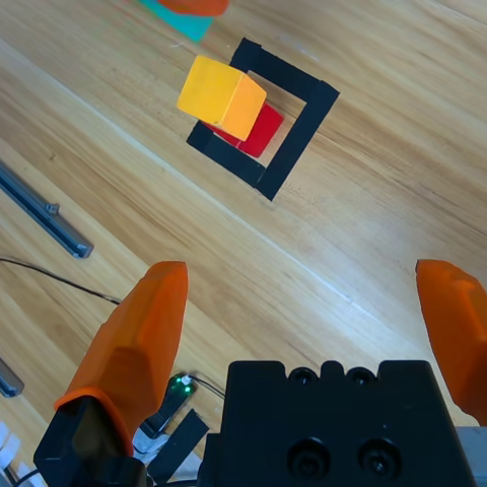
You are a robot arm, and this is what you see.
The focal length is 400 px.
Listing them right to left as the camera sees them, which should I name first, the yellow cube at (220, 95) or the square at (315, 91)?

The square.

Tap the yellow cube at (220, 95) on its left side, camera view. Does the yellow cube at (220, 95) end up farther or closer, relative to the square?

Closer.

